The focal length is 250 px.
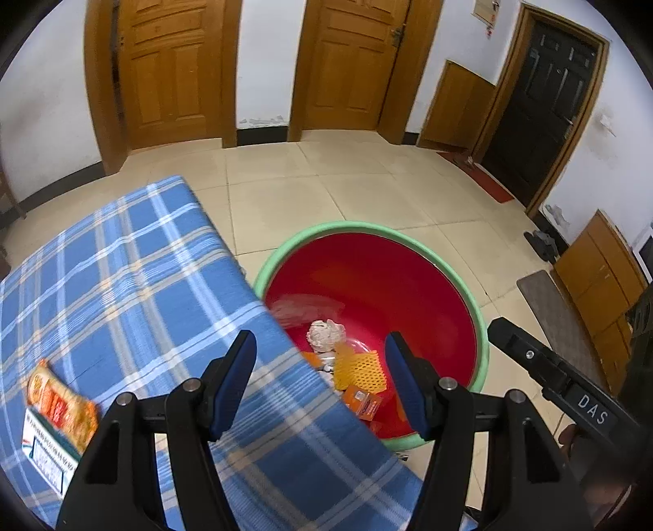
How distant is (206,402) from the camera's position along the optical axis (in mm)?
66

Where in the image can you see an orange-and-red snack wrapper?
(61, 404)

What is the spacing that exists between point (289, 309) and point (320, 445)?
23.5 cm

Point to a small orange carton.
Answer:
(363, 402)

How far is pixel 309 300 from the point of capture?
1.250ft

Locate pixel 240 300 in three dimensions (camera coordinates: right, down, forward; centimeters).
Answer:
(-6.5, 2.4, 18.8)

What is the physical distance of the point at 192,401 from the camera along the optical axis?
6.4 centimetres

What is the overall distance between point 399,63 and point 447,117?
657mm

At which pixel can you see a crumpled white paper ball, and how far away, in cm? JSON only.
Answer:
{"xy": [325, 333], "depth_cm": 42.5}

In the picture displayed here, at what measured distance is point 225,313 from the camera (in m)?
0.179

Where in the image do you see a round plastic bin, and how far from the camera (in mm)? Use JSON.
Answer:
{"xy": [482, 326], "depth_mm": 223}

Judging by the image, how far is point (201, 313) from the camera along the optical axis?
175 mm

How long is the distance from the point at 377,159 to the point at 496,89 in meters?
1.579

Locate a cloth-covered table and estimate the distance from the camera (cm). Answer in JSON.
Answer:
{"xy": [135, 278], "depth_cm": 18.2}

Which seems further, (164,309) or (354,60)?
(354,60)

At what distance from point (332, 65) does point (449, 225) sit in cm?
140.0

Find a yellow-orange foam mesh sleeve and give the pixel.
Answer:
(361,369)

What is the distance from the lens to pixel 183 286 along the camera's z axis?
0.186 meters

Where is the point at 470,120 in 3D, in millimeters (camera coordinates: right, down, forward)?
(1424, -1443, 1799)

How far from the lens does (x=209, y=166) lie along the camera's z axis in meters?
1.292

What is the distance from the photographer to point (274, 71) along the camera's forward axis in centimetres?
114.3

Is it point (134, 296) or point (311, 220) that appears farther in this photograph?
point (311, 220)

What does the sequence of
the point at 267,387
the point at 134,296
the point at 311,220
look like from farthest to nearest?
1. the point at 311,220
2. the point at 134,296
3. the point at 267,387
